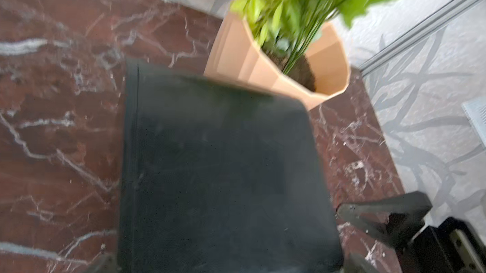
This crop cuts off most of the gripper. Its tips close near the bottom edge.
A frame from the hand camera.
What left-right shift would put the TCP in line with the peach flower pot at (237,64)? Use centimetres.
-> 1.2 centimetres right
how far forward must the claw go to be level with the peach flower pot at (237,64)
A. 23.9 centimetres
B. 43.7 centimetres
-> A
